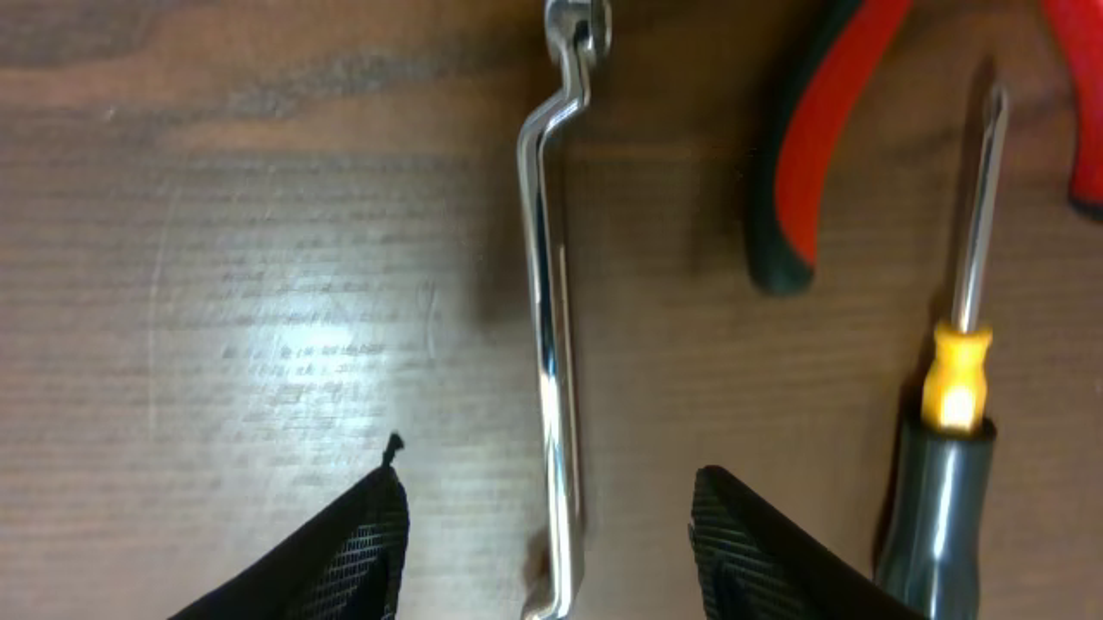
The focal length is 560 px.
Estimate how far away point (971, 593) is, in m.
0.14
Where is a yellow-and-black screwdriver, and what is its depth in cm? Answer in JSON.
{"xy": [928, 574], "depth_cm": 13.8}
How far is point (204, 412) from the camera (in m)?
0.13
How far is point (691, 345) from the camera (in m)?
0.13
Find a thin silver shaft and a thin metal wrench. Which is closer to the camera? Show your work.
Thin silver shaft: at (974, 252), depth ≈ 12.2 cm
Thin metal wrench: at (573, 49), depth ≈ 10.0 cm
Compare the depths: 10.0 < 12.2
Closer: thin metal wrench
